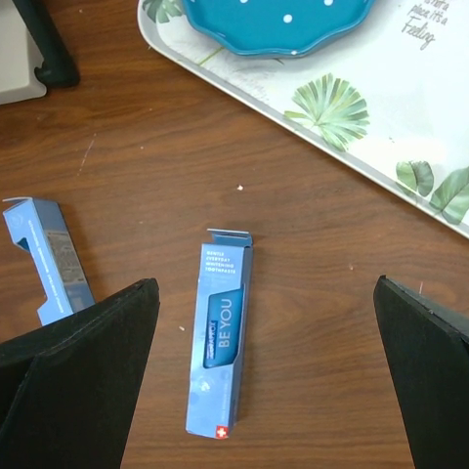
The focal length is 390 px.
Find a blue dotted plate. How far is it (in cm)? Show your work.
Location: (248, 26)
Endpoints: (194, 27), (353, 27)
Apparent span = 353 - 194 = 159 px
Actual span ~ 13.3 cm
Distance from the camera = focal length * actual span / apparent span = 390 * 13.3 / 159 = 32.6 cm
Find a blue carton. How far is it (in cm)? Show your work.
Location: (227, 256)
Endpoints: (209, 437), (228, 231)
Apparent span = sqrt((228 - 209)**2 + (437 - 231)**2) = 207 px
Actual span ~ 17.2 cm
Distance from the camera = focal length * actual span / apparent span = 390 * 17.2 / 207 = 32.4 cm
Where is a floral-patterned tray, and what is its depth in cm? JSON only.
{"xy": [442, 100], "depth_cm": 31.6}
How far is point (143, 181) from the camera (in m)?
0.36
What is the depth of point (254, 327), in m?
0.34
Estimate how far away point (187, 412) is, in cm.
31.8
